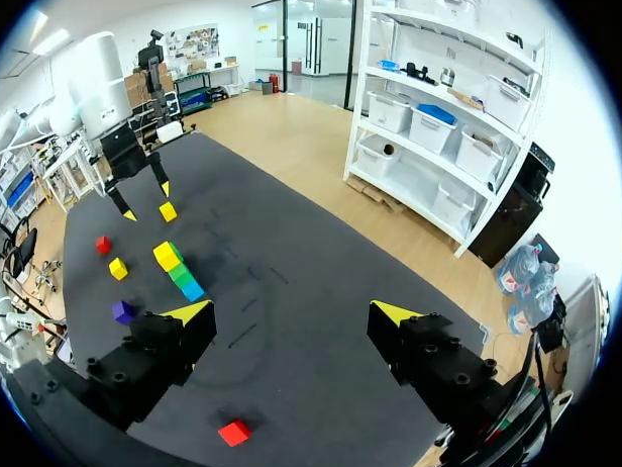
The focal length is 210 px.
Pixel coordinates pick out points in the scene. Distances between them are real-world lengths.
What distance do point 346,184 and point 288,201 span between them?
4.315 ft

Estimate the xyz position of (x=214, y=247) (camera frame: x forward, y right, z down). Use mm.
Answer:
(394, -191, 28)

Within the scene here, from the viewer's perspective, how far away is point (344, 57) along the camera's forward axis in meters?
2.394

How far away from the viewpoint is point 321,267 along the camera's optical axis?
38.3 centimetres

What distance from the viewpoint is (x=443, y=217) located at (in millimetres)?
1289

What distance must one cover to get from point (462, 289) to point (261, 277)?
1362 mm

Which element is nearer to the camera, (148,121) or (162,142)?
(162,142)

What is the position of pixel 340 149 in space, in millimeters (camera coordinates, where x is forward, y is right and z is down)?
(2090, 317, -875)

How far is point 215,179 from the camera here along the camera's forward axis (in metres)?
0.533

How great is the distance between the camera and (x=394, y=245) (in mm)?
1339

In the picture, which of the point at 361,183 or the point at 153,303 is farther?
the point at 361,183

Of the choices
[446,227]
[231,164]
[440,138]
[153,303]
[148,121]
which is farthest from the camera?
[148,121]

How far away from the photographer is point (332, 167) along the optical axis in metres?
1.852

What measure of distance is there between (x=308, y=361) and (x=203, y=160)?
63.2 centimetres

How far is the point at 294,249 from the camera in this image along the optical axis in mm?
406

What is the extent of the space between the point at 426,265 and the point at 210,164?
4.333ft

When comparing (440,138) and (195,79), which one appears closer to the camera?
(440,138)

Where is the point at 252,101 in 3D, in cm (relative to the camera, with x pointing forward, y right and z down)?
(301.7, -95.5, -223.1)

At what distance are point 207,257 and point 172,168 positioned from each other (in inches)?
15.95

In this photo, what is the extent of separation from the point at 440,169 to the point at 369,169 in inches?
25.01

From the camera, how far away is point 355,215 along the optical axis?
1.491m

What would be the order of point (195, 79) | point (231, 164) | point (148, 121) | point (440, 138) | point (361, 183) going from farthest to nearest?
point (195, 79) → point (148, 121) → point (361, 183) → point (440, 138) → point (231, 164)

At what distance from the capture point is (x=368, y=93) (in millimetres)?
1155
